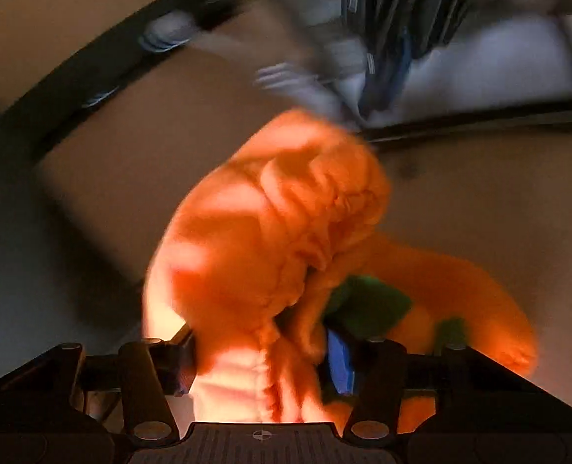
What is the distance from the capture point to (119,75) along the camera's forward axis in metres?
0.446

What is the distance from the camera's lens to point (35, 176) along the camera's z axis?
0.882ft

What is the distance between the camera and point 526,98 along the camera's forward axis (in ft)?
1.005

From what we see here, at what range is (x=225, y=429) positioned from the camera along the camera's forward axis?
6.1 cm

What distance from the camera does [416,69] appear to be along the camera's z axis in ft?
1.312

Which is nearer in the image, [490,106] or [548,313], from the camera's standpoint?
[548,313]

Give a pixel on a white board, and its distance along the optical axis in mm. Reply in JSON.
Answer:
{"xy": [507, 66], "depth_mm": 297}

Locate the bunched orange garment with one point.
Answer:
[275,224]

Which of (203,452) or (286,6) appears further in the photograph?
(286,6)

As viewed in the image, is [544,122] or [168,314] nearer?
[168,314]

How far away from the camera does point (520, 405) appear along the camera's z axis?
0.202 feet

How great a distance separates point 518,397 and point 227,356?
0.094 metres

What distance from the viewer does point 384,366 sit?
8.7cm

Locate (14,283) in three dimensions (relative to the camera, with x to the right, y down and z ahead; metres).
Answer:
(-0.234, 0.044, 0.256)

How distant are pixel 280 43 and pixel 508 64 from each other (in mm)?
386

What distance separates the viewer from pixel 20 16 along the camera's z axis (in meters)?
0.370

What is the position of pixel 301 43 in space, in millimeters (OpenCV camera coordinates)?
(26, -278, 497)

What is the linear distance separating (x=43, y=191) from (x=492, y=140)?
47.2 cm

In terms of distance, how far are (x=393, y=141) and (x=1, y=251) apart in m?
0.514
